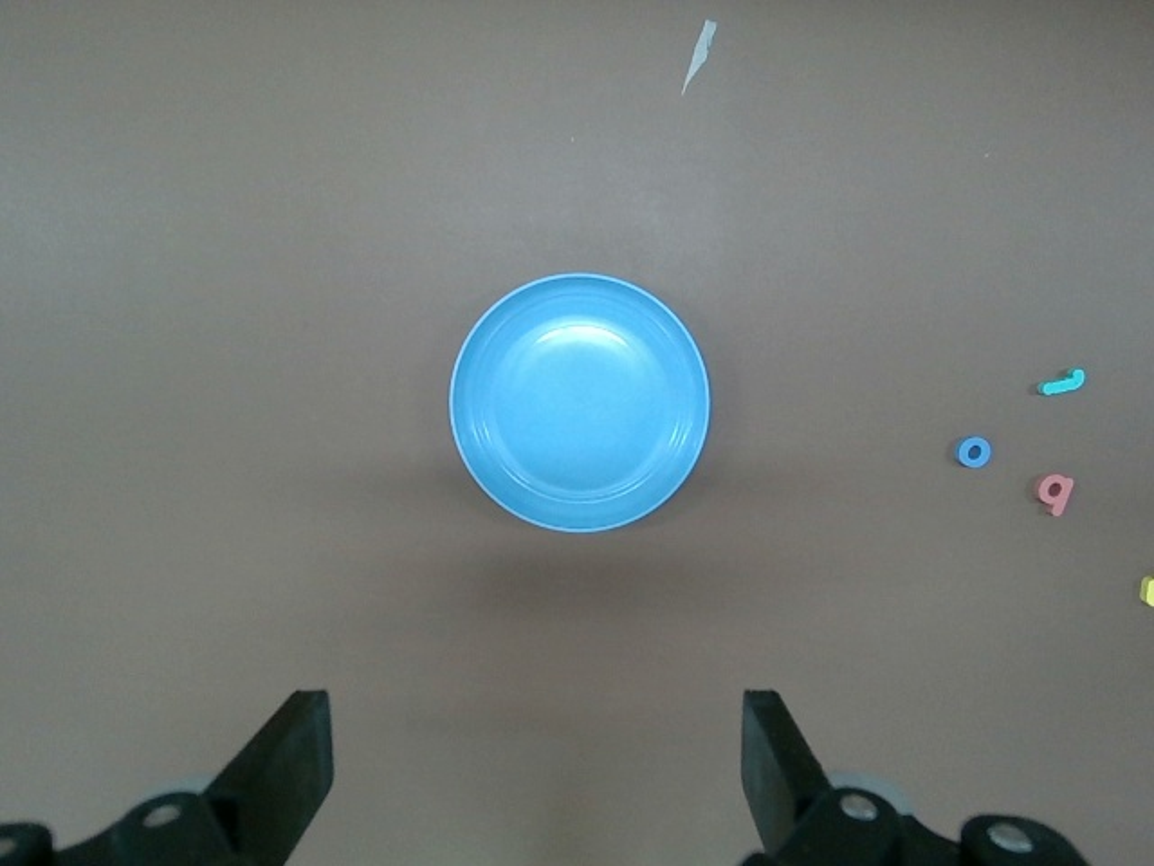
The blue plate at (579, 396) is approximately 20 cm in width.
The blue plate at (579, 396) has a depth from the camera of 55 cm.
